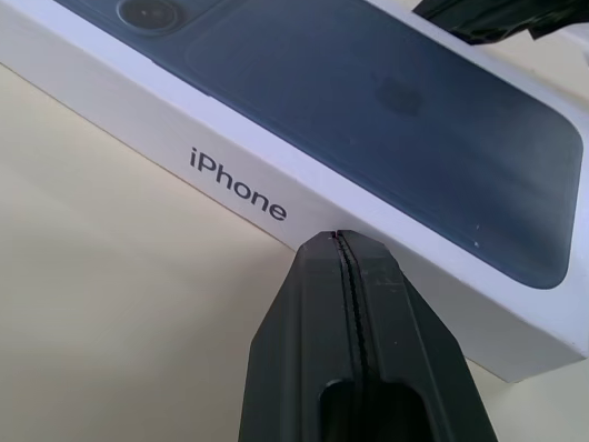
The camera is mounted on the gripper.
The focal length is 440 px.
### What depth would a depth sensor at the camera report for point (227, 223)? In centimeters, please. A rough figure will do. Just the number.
11

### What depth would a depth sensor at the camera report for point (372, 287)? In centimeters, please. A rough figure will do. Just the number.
7

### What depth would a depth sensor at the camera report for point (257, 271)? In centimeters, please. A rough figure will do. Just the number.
11

